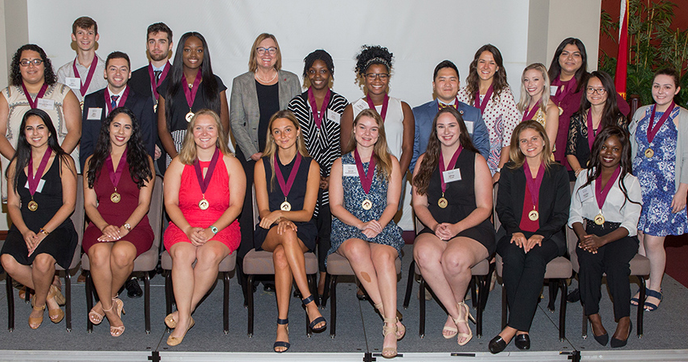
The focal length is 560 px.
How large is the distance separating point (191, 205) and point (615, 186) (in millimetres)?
2610

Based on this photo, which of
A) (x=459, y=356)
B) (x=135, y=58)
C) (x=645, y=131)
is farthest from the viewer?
(x=135, y=58)

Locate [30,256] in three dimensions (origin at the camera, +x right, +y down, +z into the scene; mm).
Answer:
(-1877, 451, 3355)

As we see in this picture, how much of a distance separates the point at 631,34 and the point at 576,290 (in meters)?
3.34

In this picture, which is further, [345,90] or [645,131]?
[345,90]

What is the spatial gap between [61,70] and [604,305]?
4.47m

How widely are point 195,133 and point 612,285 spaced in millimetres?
2661

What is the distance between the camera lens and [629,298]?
3.26 m

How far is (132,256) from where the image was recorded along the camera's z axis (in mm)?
3326

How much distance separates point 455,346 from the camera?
3258mm

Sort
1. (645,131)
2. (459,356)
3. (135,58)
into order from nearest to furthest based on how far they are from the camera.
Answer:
1. (459,356)
2. (645,131)
3. (135,58)

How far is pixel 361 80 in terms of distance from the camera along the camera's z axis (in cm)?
539

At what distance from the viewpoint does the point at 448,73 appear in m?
3.81

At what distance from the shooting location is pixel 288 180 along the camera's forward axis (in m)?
3.51

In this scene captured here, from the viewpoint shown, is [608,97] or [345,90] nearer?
[608,97]

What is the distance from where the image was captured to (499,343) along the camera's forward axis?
315 centimetres

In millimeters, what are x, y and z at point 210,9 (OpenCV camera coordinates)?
(-1240, -1590, 5170)

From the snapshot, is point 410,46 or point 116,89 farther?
point 410,46

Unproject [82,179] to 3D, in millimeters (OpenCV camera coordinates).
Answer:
(-1743, -8, 3723)

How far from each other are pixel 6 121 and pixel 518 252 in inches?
140

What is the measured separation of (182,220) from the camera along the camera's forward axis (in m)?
3.37

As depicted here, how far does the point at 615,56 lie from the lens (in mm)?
6133

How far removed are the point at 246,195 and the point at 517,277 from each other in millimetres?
1883
